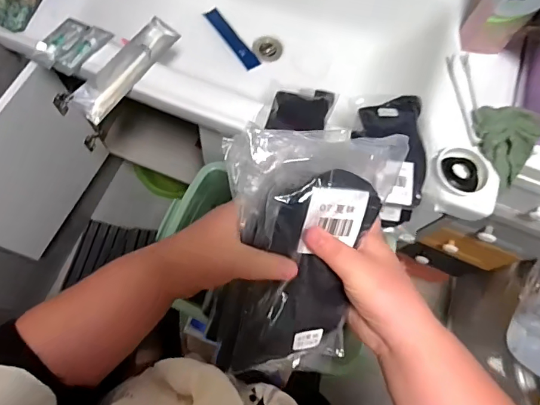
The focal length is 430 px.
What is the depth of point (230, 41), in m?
0.839
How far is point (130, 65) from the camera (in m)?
0.646
